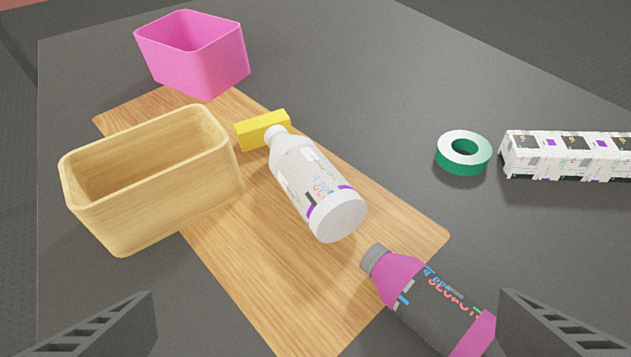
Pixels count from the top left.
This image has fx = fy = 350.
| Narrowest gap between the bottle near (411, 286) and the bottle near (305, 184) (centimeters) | 4 |
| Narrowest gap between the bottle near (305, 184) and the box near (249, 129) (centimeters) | 2 |
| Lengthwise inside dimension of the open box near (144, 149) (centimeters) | 15 |
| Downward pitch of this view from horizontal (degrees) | 47 |
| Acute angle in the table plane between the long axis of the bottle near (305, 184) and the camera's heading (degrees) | 25 |
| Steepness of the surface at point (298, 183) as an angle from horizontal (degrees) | 44 |
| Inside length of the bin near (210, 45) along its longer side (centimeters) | 15 |
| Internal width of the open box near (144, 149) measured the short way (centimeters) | 9 |
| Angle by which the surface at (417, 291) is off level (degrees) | 21 |
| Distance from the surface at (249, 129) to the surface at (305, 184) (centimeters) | 14 |
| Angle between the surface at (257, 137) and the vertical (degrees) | 0 |
